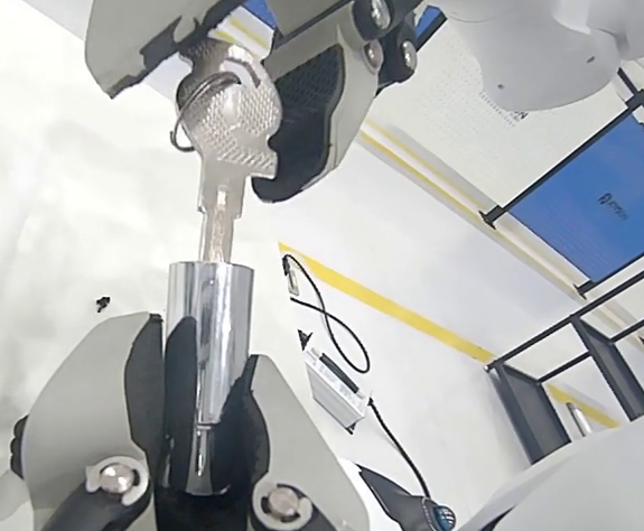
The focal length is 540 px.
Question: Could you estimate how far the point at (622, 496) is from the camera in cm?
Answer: 40 centimetres

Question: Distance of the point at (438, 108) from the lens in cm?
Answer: 401 centimetres

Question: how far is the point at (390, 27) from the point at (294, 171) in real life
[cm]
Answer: 5 centimetres

